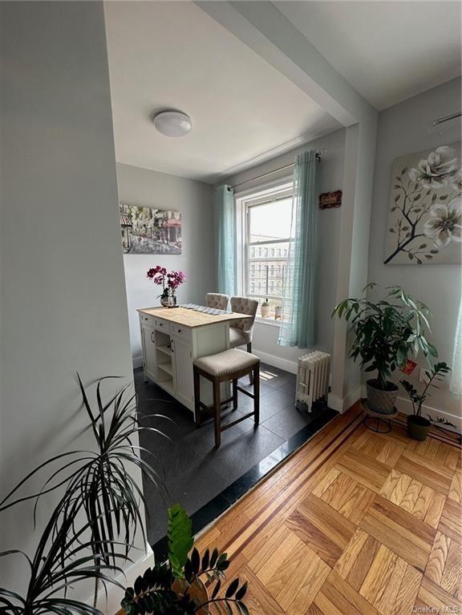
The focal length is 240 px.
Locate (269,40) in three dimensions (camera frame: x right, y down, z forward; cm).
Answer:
(19, -134, 120)

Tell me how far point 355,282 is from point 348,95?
53.9 inches

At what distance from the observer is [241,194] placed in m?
3.27

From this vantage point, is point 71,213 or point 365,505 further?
point 365,505

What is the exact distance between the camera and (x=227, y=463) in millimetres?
1643

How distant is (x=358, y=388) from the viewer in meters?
2.35

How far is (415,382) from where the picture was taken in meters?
2.07

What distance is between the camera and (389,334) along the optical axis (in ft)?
5.79

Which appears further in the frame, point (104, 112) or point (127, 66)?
point (127, 66)

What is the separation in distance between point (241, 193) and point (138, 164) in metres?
1.33

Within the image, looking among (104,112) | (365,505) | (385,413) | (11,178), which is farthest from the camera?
(385,413)

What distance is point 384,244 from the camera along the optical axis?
209 cm

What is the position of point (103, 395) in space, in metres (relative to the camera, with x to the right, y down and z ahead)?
(-0.47, 0.33, 0.89)

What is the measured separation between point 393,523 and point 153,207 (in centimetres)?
365

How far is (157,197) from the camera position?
3217 millimetres

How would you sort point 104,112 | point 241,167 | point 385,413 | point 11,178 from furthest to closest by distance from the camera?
point 241,167 → point 385,413 → point 104,112 → point 11,178

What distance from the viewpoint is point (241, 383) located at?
2748mm

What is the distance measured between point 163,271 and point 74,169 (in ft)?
6.62

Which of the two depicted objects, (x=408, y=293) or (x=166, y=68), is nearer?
(x=166, y=68)

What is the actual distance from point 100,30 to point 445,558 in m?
2.52

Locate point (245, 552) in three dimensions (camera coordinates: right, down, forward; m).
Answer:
(0.07, 1.16, 1.14)

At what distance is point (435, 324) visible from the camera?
6.24ft

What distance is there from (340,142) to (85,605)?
310 centimetres
